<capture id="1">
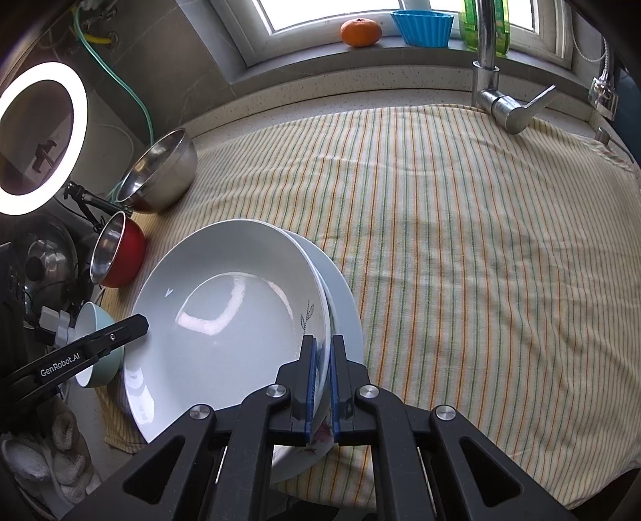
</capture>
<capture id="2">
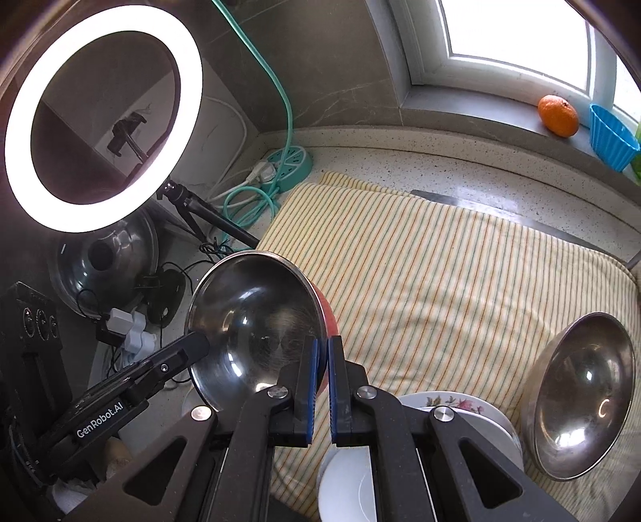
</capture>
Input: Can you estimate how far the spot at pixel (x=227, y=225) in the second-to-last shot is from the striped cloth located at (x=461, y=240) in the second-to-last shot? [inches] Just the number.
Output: 7.1
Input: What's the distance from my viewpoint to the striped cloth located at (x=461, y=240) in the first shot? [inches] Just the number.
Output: 6.7
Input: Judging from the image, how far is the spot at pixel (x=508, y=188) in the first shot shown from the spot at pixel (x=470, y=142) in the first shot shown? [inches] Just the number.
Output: 2.9
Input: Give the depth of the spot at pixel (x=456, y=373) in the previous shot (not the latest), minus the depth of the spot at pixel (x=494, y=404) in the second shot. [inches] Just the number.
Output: -1.5
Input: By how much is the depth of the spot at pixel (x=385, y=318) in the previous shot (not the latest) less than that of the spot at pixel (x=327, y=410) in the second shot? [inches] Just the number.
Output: 2.8
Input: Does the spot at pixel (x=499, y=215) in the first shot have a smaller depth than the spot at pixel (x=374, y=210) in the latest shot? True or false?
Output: true
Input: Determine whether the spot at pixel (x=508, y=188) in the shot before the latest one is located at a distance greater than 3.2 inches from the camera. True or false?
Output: true
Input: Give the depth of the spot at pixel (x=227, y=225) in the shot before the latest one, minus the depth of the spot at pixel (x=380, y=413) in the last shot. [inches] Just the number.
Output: 4.2
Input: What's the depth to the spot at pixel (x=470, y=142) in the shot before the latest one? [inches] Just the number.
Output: 8.1
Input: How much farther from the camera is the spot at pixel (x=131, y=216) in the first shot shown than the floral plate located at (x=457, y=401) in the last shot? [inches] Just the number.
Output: 7.3
